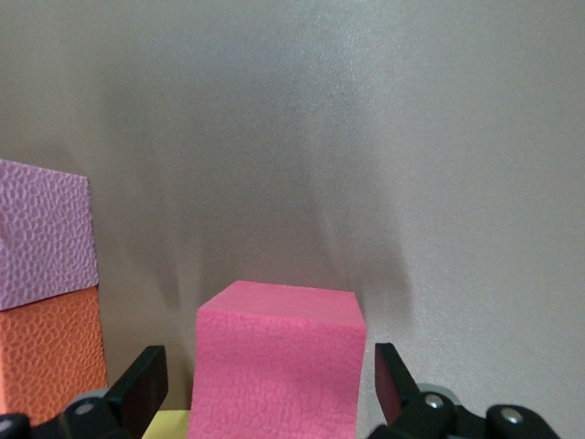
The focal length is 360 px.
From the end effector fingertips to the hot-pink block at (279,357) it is 4 cm.
